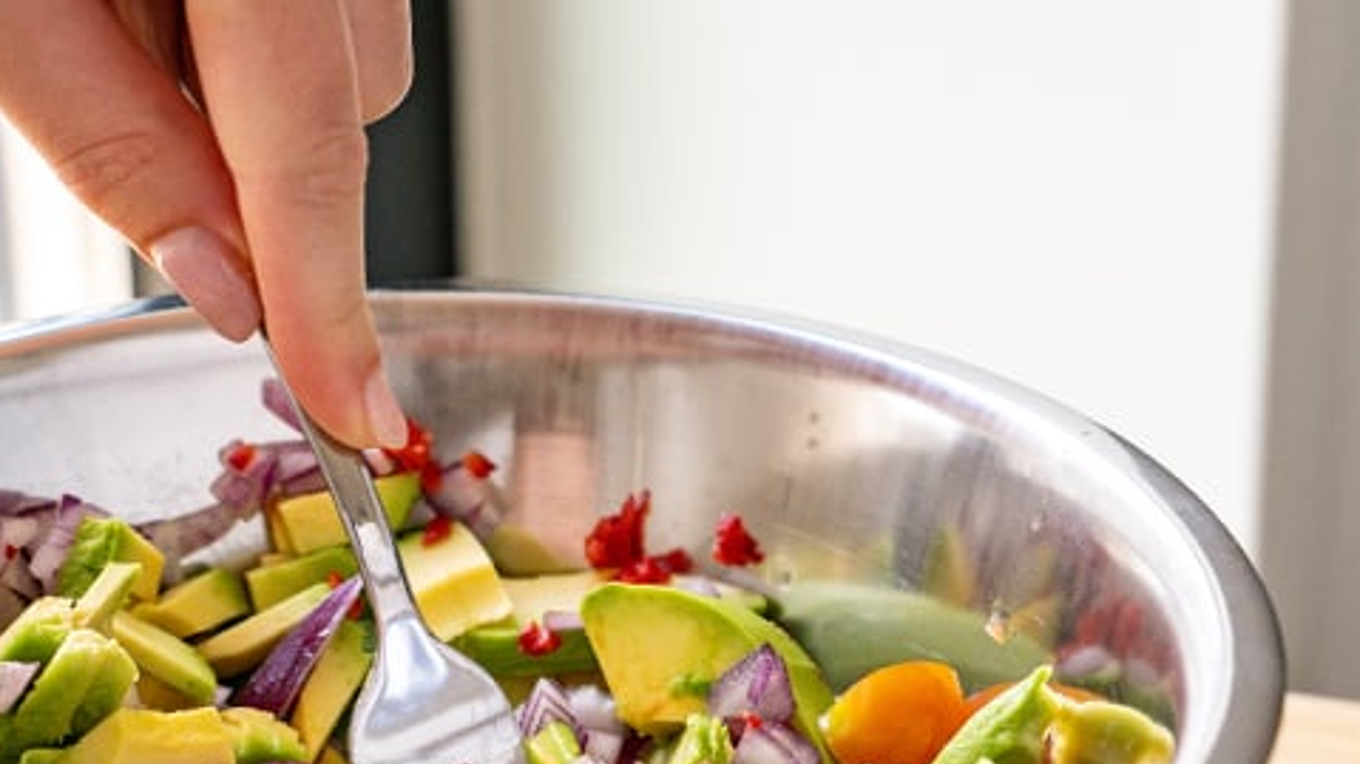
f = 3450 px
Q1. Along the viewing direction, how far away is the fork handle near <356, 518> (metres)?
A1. 0.521

